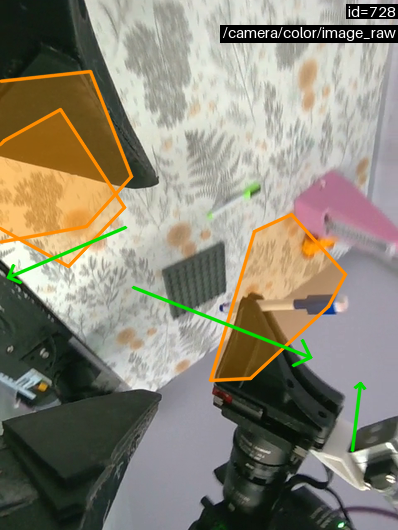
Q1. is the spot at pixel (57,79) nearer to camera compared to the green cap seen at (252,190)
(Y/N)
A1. Y

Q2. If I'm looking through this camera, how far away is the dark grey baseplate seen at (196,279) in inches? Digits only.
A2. 26.5

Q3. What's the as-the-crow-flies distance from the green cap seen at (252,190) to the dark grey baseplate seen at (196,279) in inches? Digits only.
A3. 7.5

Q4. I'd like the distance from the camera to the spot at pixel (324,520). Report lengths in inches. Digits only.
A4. 10.7

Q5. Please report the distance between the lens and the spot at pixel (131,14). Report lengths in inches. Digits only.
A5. 15.6

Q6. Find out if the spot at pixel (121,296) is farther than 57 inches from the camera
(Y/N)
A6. N

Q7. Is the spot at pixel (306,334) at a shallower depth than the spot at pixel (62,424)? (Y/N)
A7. N

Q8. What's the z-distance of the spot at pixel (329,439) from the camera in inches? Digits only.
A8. 11.0

